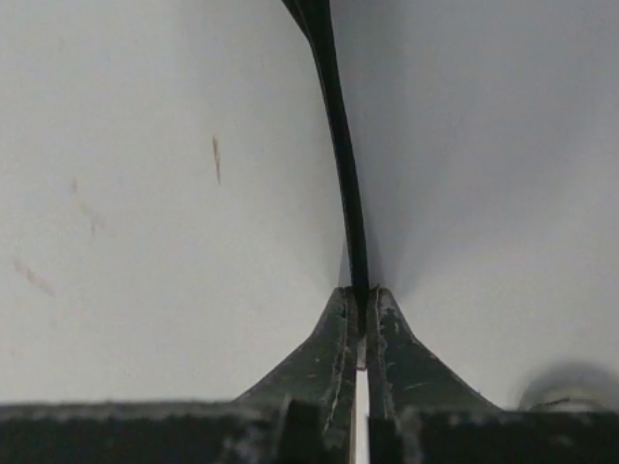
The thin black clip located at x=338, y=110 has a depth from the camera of thirteen centimetres.
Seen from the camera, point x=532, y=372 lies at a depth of fifteen centimetres.
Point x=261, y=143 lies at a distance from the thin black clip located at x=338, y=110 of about two centimetres.
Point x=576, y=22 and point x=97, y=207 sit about twelve centimetres from each other.
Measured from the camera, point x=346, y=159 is fourteen centimetres away.
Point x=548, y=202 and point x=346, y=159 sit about five centimetres from each other.
